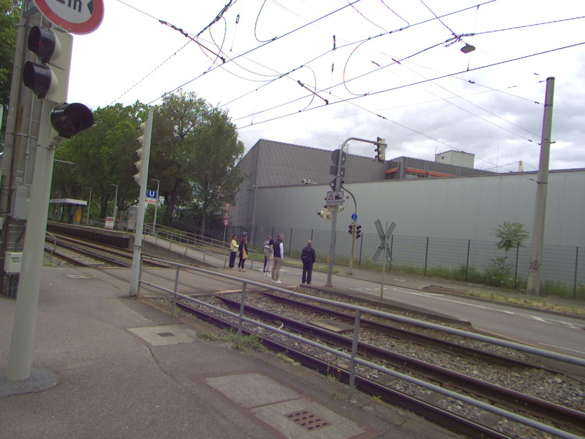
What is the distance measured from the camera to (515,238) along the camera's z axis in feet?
77.0

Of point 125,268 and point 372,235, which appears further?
point 372,235

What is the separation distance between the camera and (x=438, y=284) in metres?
21.4

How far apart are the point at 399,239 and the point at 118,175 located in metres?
38.6

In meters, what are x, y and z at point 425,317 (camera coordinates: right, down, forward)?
(3.48, 2.47, 9.60)

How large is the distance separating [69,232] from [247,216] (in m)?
20.0

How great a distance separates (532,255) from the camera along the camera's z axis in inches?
761

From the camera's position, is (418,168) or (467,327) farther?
(418,168)

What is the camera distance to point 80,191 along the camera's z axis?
7348cm

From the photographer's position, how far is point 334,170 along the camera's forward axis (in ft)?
147

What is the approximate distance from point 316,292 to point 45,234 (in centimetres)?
990

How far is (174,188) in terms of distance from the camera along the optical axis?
129ft

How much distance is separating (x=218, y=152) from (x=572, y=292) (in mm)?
28290

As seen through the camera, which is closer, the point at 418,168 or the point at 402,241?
the point at 402,241

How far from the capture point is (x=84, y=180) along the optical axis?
203 ft

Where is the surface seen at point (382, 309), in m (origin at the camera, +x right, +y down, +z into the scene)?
(2.56, 2.46, 10.38)

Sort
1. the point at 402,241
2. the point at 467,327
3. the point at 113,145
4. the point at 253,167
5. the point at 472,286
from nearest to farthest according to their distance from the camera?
the point at 467,327 → the point at 472,286 → the point at 402,241 → the point at 253,167 → the point at 113,145

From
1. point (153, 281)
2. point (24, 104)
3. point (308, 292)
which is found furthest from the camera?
point (308, 292)

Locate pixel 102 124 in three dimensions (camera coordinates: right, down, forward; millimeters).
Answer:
(-27165, -12961, 50335)

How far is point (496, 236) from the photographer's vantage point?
79.3ft

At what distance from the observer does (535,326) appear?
10445 mm

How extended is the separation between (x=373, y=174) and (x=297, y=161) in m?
10.3

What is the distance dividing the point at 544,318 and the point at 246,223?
35357mm
